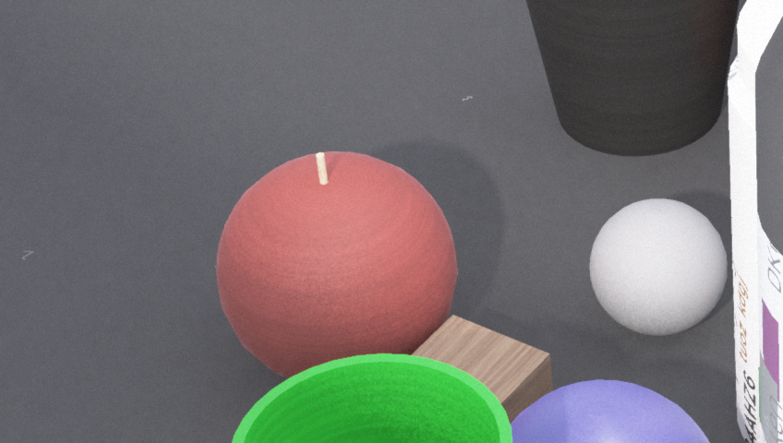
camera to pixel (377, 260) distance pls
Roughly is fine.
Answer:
79cm.
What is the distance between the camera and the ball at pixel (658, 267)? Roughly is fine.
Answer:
81cm.
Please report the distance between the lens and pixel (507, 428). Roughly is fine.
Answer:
66cm.
